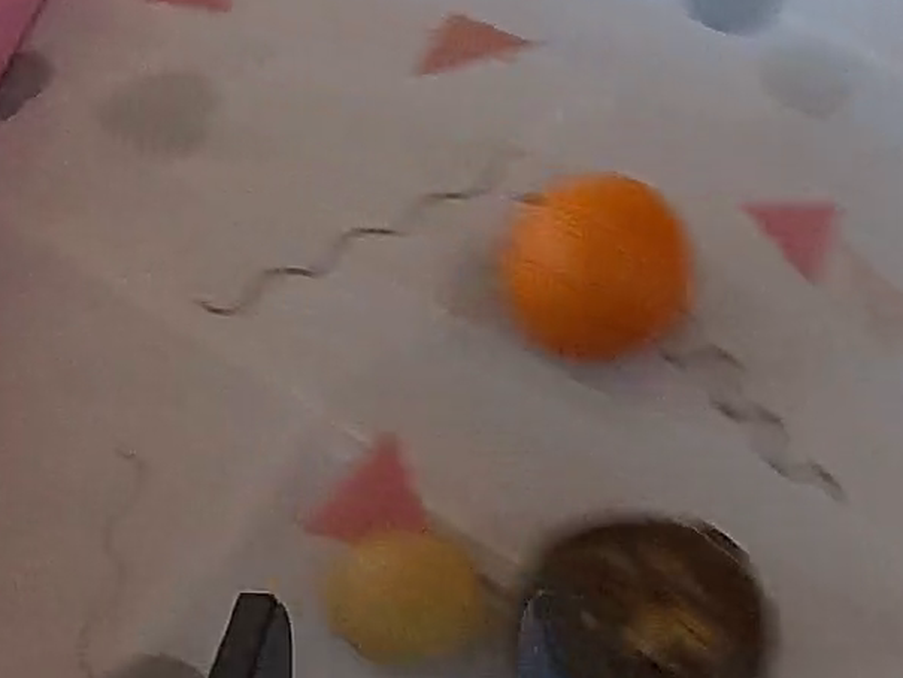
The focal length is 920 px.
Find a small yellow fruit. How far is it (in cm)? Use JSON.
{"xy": [402, 596], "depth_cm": 15.4}
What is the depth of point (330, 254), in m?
0.210
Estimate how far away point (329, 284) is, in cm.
20.6
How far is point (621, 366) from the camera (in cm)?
19.5
